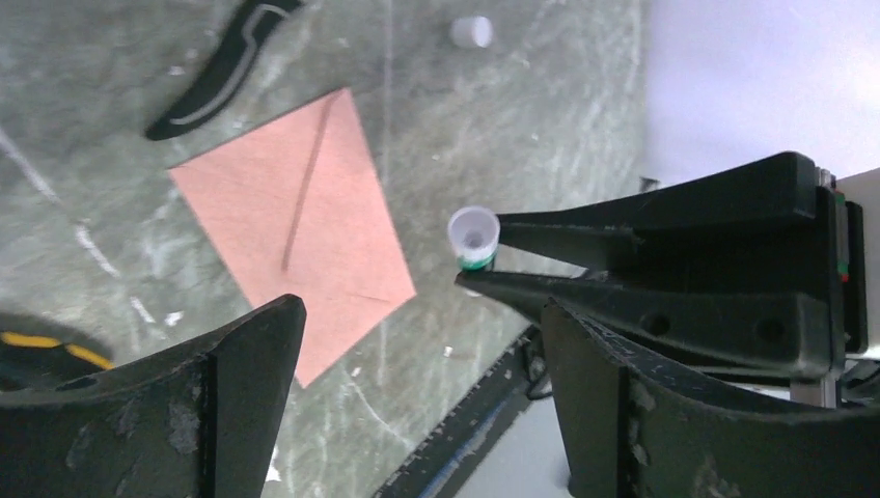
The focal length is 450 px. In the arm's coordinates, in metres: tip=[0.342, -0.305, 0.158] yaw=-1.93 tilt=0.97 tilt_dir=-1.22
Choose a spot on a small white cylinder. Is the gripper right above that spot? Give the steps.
Small white cylinder: at (471, 33)
Spot straight below the gripper: (234, 227)
Gap right in the image ≈ 0.167 m
Gap up in the image ≈ 0.110 m
Image right, in the arm's axes = (cos(yaw), sin(yaw)) = (cos(-1.93), sin(-1.93)) = (-0.352, -0.936)
Image up, in the arm's axes = (-sin(yaw), cos(yaw)) = (0.936, -0.352)
Move = gap right × image right + gap up × image up = 0.167 × (-0.352, -0.936) + 0.110 × (0.936, -0.352) = (0.044, -0.195) m
New position = tip + move = (0.342, -0.305) + (0.044, -0.195) = (0.386, -0.500) m
Length of the move = √(0.044² + (-0.195)²) = 0.200 m
Lined up (within 0.02 m)? 0.200 ≥ 0.02, so no
